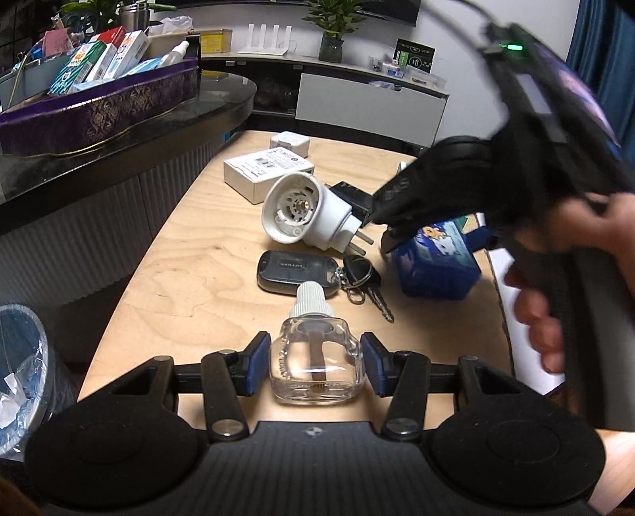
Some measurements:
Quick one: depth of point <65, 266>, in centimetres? 27.4 centimetres
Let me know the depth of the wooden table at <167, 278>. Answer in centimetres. 19.4 centimetres
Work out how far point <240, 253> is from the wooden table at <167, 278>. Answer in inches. 2.4 inches
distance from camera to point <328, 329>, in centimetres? 13.9 centimetres
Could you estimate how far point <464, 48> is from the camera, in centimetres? 107.8 centimetres
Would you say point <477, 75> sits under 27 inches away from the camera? nope
